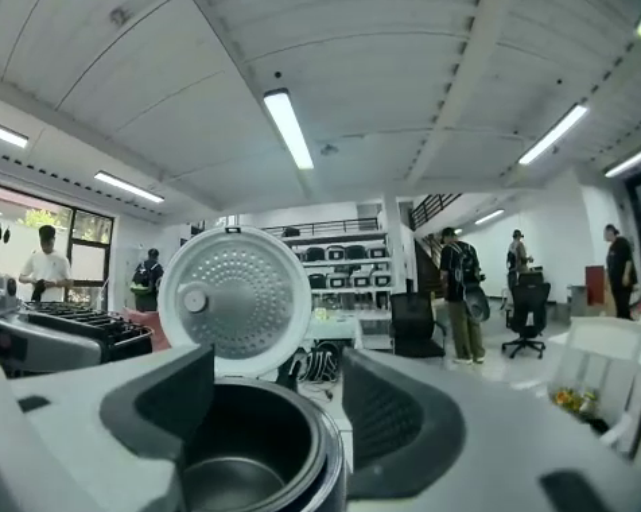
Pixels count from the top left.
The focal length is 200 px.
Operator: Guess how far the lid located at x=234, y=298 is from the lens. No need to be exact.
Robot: 1 foot
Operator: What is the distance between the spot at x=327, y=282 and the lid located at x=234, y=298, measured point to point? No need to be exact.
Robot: 10 feet
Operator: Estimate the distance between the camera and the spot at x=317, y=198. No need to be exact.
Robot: 12 feet
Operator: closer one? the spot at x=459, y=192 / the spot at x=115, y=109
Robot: The spot at x=115, y=109
